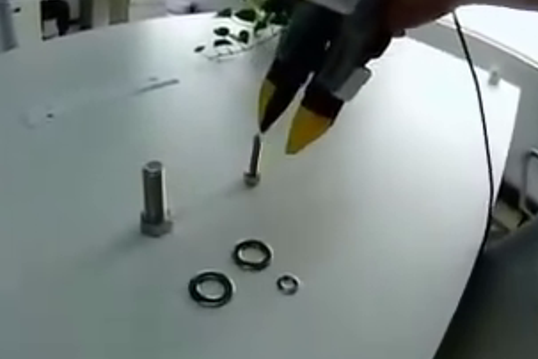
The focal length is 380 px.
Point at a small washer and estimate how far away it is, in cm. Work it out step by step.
Pixel: (210, 276)
Edge pixels: (189, 288), (233, 288)
Size in the image = 233 - 189 = 44 px
True size: about 3.5 cm
Distance from the camera = focal length * true size / size in the image = 380 * 3.5 / 44 = 30.2 cm
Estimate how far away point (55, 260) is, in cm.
29.8
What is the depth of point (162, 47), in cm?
85.7
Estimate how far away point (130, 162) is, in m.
0.423
